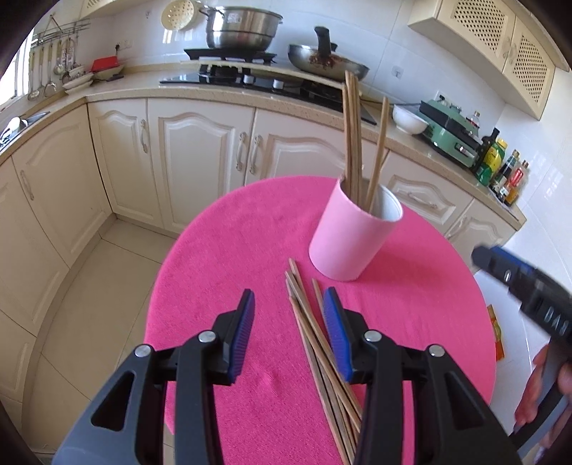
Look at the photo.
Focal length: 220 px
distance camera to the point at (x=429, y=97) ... 78 cm
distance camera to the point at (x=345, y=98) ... 21 cm
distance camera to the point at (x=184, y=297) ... 21 cm
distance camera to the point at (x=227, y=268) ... 24 cm
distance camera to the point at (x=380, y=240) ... 22 cm
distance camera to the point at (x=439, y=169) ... 54 cm
